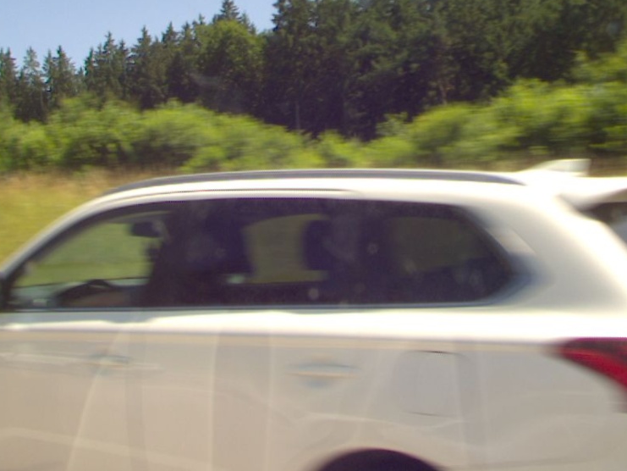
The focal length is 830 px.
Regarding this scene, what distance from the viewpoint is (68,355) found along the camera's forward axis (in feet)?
11.2

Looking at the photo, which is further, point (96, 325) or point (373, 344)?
point (96, 325)

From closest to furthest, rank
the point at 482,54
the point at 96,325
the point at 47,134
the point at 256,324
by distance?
the point at 256,324
the point at 96,325
the point at 47,134
the point at 482,54

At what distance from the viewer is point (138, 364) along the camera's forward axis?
3.20 meters

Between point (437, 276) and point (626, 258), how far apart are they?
0.66m

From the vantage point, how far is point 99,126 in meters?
27.3

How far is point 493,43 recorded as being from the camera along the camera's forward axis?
77511 mm

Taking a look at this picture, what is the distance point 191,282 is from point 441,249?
3.13 feet

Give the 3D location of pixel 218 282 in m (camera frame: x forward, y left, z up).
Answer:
(3.23, 0.37, -0.18)

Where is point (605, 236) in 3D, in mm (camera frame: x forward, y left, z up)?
(2477, -859, -3)

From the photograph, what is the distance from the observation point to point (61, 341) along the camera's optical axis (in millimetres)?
3445

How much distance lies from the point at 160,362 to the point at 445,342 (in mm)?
1146

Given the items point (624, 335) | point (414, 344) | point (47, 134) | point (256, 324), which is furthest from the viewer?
point (47, 134)

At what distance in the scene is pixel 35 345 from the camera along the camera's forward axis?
3.57 metres

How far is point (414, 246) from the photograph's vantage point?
9.27ft

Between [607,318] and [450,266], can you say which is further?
[450,266]

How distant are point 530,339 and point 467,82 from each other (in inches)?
3110

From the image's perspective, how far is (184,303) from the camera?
3155mm

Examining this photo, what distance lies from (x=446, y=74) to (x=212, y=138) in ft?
190

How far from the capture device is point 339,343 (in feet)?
9.08

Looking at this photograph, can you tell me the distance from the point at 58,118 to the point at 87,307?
27720mm

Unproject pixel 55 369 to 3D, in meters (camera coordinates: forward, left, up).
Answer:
(3.41, 1.07, -0.53)

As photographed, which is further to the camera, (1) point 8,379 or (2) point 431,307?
(1) point 8,379
